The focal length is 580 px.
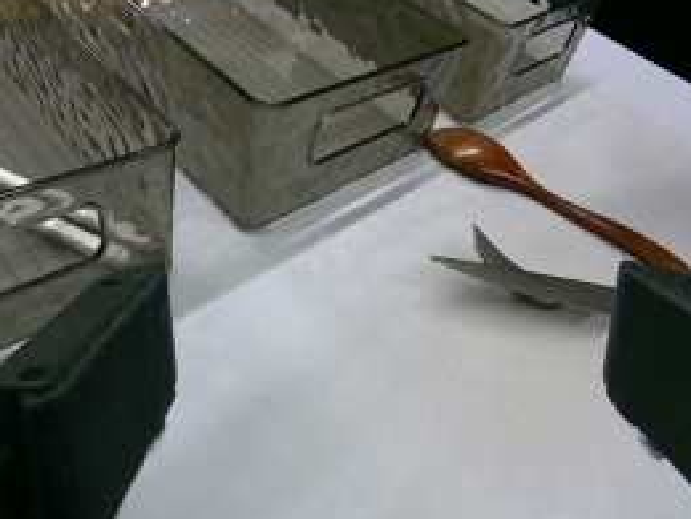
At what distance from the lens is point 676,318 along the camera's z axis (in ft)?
0.268

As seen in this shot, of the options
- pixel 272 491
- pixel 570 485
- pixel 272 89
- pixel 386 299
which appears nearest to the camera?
pixel 272 491

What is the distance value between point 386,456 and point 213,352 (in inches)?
3.26

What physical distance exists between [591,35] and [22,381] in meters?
0.627

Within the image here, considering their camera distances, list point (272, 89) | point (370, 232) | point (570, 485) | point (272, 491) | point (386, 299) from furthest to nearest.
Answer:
point (272, 89), point (370, 232), point (386, 299), point (570, 485), point (272, 491)

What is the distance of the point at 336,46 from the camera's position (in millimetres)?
397

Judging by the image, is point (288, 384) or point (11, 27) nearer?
point (288, 384)

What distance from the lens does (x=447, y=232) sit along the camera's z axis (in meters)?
0.326

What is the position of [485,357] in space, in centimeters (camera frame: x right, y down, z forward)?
(6.6, 4.6, 27.2)

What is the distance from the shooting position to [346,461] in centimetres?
22.4

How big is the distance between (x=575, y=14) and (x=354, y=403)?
1.105 feet

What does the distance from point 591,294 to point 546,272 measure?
31 mm

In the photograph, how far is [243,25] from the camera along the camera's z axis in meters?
0.434

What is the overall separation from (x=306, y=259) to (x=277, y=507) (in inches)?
4.80

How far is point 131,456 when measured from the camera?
81 mm

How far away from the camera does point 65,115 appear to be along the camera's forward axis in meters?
0.295

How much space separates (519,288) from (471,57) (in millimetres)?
175

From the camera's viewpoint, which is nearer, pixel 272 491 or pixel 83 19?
pixel 272 491

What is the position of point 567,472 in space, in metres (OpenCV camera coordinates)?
(0.092, 0.089, 0.240)

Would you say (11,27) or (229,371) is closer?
(229,371)

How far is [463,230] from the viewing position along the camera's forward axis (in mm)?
330

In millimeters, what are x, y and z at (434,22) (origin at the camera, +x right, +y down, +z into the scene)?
(52, -137, 332)

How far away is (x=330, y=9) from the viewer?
0.387 m
